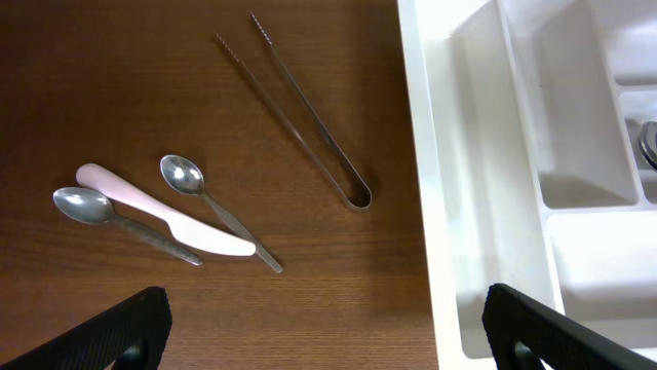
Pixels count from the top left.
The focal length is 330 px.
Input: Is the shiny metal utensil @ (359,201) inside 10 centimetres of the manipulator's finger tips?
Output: No
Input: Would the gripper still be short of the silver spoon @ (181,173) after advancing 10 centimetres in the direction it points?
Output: Yes
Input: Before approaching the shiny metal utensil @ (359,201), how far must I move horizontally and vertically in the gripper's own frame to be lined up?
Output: Right 2.8 centimetres and down 7.2 centimetres
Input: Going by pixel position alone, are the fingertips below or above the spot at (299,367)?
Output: Above
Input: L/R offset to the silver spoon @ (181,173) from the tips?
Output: Left 12.6 centimetres
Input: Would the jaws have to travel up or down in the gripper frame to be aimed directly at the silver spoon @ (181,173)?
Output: Down
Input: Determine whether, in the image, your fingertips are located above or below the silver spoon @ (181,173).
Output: Below
